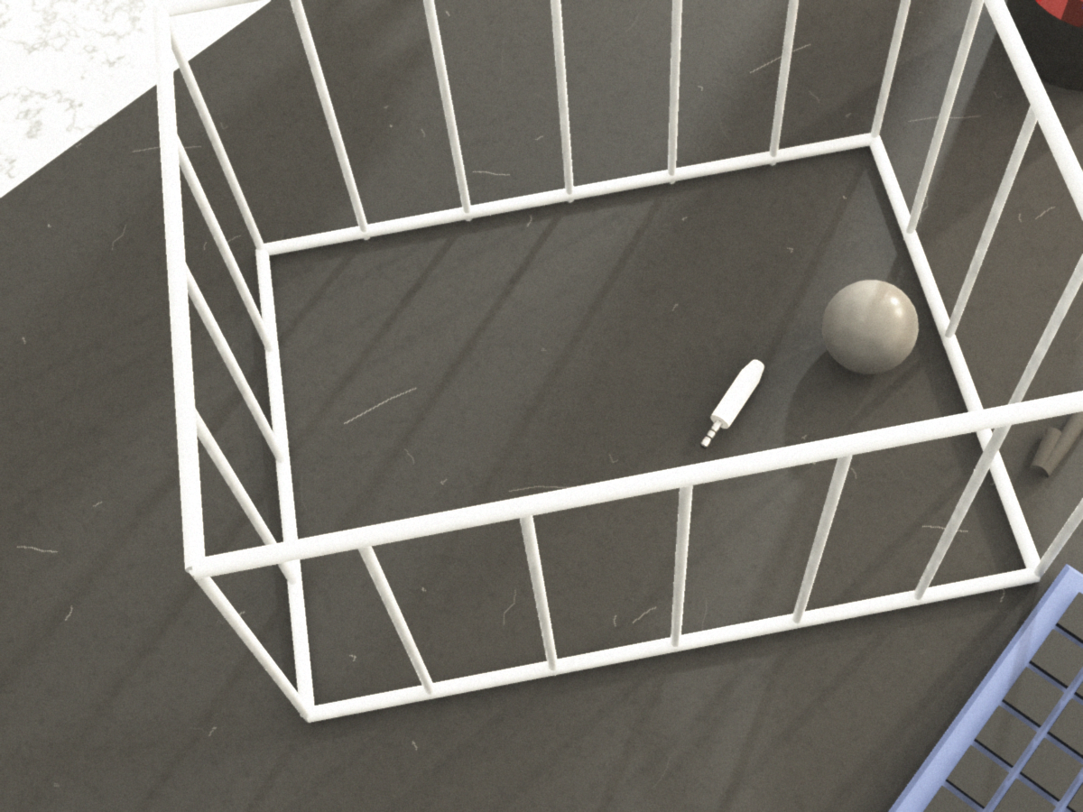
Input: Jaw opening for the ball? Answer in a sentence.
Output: To fit around the ball, the fingers should spread 0.039 meters.
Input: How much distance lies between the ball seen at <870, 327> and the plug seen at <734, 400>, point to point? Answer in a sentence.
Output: The estimated distance from the plug seen at <734, 400> to the ball seen at <870, 327> is 0.064 meters.
